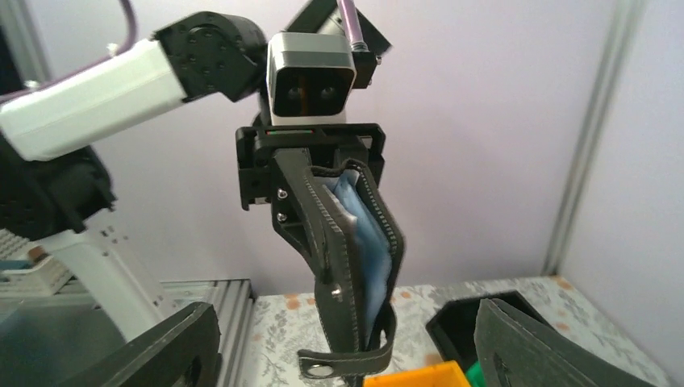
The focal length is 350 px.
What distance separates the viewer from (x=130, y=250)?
40.6 centimetres

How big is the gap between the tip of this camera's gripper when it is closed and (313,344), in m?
0.590

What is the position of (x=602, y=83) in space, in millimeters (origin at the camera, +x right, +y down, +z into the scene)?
(494, -216, 654)

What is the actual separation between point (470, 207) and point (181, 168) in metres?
0.606

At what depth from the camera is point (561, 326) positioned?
2.183ft

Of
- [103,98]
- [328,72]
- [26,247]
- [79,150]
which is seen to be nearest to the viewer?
[328,72]

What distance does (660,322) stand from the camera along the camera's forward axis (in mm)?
586

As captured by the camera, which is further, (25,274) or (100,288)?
(25,274)

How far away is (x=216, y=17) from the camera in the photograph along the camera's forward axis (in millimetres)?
254

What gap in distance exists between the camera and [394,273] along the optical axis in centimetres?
14.3

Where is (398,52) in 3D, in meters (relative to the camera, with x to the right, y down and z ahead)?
(0.097, -0.256, 0.611)

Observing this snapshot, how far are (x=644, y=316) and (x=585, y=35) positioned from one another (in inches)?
20.35

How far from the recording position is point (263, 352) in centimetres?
61.9

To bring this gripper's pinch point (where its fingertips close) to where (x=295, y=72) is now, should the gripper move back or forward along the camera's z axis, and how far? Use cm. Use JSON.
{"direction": "forward", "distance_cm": 7.5}

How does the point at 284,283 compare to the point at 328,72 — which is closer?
the point at 328,72

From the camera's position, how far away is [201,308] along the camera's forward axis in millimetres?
89

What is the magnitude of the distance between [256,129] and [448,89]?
20.37 inches

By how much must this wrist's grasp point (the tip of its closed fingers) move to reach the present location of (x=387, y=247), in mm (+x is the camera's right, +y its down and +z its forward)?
(16, -13, 47)

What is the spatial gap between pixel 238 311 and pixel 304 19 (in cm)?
61.3

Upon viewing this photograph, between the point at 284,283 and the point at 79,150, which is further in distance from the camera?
the point at 284,283

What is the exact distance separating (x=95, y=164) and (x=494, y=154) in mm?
675

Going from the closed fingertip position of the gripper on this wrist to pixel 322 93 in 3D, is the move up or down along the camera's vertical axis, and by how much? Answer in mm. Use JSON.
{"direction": "up", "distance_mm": 90}

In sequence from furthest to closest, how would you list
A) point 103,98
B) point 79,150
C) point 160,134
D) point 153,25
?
point 160,134 > point 153,25 > point 79,150 > point 103,98

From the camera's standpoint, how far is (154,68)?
0.274 m

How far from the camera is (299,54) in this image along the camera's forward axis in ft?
0.551

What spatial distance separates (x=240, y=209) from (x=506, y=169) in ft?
1.847

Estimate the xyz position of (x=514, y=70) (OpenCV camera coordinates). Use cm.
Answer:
(31.9, -23.6, 64.2)
